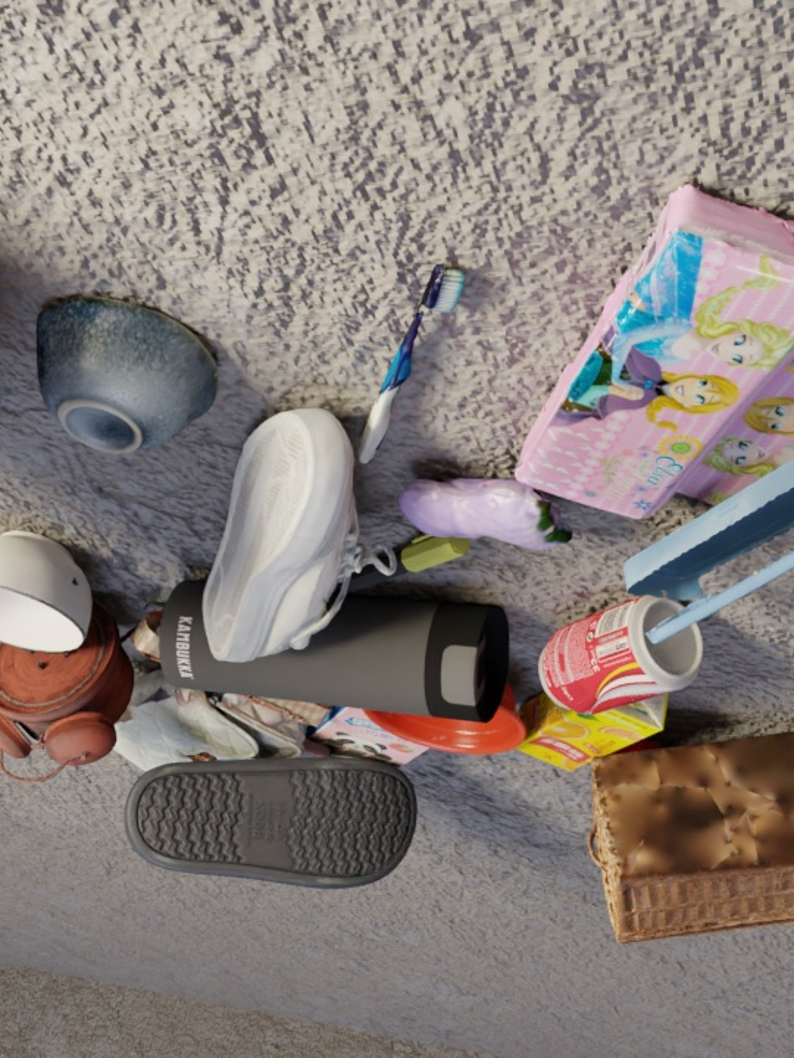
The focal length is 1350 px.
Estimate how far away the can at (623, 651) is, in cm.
89.9
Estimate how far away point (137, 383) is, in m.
0.734
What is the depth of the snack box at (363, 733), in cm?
117.6
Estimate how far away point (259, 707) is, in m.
1.070
